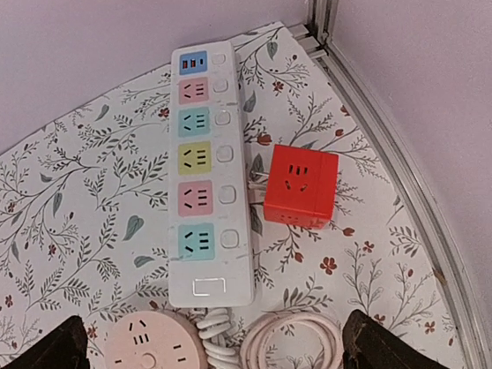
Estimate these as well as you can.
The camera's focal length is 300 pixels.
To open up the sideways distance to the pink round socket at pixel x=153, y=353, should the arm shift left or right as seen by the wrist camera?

right

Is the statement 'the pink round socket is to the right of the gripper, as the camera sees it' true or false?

false

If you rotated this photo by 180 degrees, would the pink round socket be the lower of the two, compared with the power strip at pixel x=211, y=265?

no

